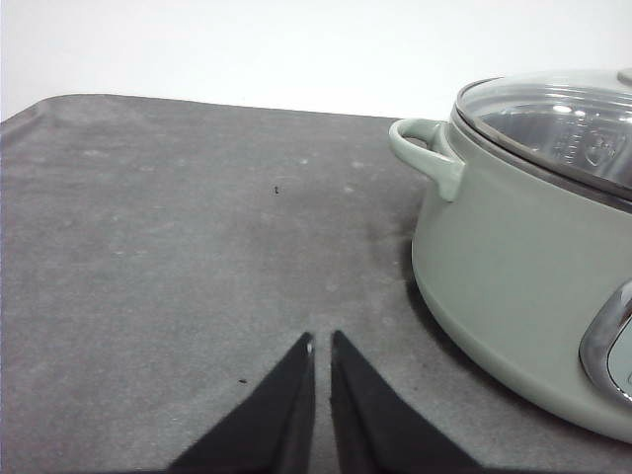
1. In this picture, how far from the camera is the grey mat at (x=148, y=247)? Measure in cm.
36.5 centimetres
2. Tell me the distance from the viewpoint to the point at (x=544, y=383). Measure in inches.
9.1 inches
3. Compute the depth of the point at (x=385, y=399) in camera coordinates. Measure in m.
0.090 metres
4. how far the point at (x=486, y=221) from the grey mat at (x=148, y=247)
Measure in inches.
10.4 inches
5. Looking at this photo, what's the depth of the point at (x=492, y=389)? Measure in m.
0.271 metres
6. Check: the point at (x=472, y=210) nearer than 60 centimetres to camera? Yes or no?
yes
